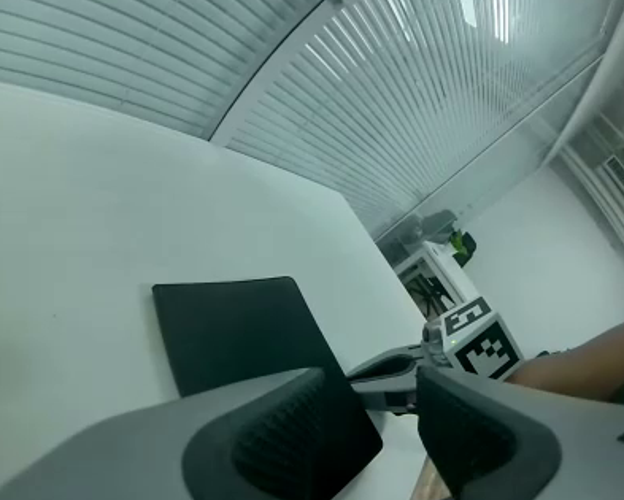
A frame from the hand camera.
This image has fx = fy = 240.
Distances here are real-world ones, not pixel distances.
Operator: I want to know how far the point at (432, 357) is from the point at (567, 242). Write numbers in words.
Robot: four hundred fifty-one centimetres
Operator: Based on this photo, what's the distance between the point at (567, 299) and the point at (573, 262)? Write numbers in words.
Robot: sixty-three centimetres
Operator: Work out how far the point at (477, 140) is from the camera's viewpoint. Write numbers in words.
Robot: one hundred five centimetres
Operator: Say the depth of the point at (507, 316). Write numbers in words.
Robot: two hundred ninety centimetres
Operator: Can you tell how far the point at (573, 262) is from the camera? Write numbers in words.
Robot: two hundred forty-two centimetres
Operator: How much extra depth does the point at (567, 242) have over the point at (370, 399)? Write numbers in words.
Robot: two hundred twenty-five centimetres
